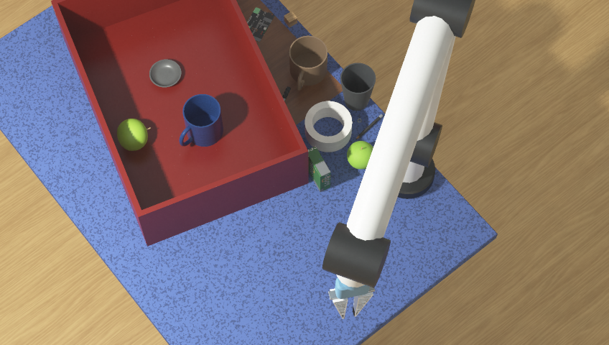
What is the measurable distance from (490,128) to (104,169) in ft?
4.801

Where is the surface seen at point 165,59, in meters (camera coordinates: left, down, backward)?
(0.339, -0.276, -3.104)

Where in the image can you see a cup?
(357, 85)

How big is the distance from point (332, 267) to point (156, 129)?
761 millimetres

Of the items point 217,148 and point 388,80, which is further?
point 388,80

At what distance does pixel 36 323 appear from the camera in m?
3.726

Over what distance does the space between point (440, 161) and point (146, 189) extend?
4.149 ft

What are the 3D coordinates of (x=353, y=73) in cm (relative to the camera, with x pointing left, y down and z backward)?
(-11.6, -23.4, -300.5)

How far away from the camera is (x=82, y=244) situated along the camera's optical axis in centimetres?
383.0

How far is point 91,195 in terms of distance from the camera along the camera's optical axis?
9.691 ft

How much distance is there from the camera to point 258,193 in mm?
2897

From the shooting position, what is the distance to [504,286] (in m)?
3.765

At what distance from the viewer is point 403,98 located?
8.056ft

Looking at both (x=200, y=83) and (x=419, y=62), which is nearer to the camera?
(x=419, y=62)

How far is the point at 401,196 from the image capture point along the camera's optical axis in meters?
2.933

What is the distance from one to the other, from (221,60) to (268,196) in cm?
38.9

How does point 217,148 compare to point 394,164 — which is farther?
point 217,148

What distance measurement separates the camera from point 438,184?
2.960m
